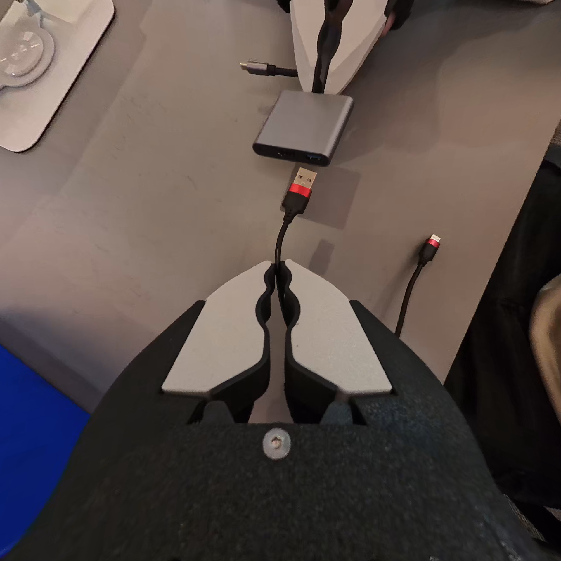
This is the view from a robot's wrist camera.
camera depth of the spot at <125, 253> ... 237 mm
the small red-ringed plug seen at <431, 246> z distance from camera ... 182 mm
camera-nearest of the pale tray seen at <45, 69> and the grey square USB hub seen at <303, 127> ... The grey square USB hub
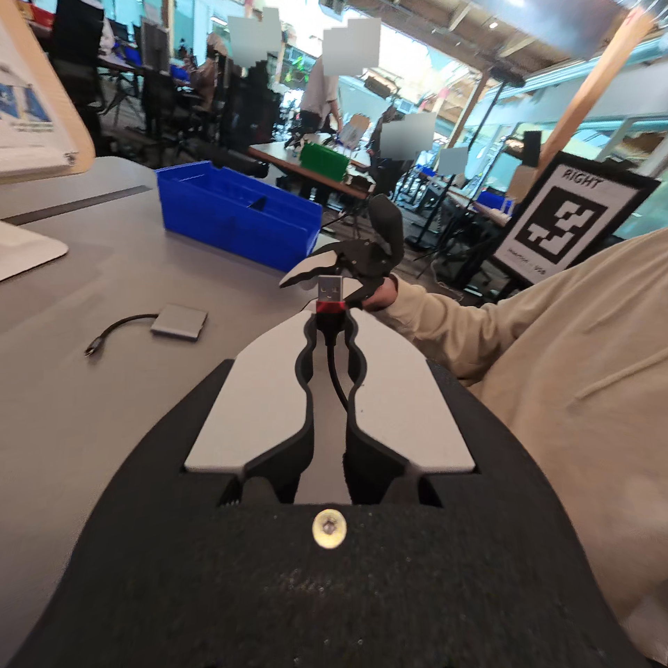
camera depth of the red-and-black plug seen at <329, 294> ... 140 mm
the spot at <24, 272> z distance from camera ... 350 mm
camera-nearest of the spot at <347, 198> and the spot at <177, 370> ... The spot at <177, 370>
